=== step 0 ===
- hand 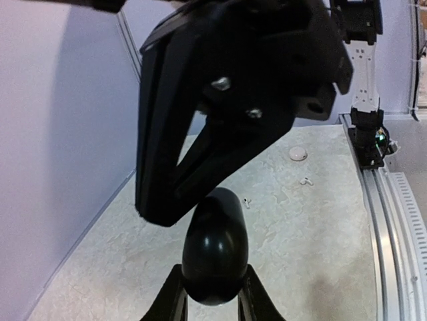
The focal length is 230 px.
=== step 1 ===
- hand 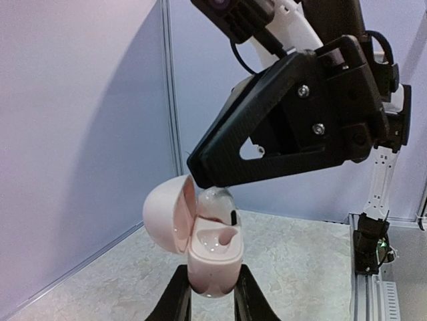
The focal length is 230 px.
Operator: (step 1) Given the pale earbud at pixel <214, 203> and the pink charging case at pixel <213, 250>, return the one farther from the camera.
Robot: the pale earbud
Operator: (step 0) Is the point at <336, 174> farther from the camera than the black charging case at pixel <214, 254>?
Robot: yep
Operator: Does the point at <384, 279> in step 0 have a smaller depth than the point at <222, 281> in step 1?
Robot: nope
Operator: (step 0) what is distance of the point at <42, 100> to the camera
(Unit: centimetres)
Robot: 49.0 centimeters
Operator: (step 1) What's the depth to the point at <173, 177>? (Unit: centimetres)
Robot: 101.2 centimeters
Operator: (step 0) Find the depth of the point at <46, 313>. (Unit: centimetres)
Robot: 35.2 centimeters
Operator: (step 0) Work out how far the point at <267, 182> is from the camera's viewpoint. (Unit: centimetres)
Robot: 55.5 centimeters
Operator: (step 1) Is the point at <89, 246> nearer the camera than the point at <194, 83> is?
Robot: yep
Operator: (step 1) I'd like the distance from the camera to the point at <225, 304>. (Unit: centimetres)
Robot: 44.4 centimeters
